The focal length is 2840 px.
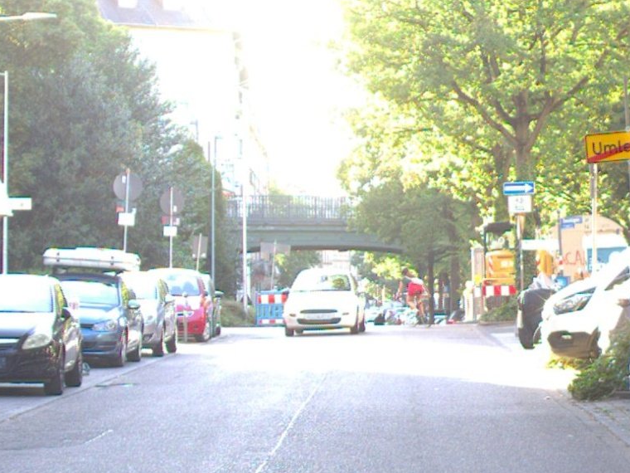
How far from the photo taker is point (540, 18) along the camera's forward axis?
254 ft

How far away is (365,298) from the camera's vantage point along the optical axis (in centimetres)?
6449

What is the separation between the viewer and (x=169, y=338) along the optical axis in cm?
4995

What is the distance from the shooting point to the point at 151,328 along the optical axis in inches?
1783

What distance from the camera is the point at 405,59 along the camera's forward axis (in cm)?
7177

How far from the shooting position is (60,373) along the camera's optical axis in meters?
34.8

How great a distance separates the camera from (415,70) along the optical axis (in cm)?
7190

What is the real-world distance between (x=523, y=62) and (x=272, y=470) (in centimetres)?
5275

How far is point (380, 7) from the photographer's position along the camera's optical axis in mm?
69102

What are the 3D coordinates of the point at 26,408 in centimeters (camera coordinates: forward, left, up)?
(3153, 318, -189)

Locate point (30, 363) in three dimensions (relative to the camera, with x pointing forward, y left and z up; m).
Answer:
(34.34, 3.42, -1.52)

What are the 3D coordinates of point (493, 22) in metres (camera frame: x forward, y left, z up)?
(68.01, -4.27, 5.07)

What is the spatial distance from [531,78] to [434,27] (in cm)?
274

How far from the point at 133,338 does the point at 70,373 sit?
980 centimetres

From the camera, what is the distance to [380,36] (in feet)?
232
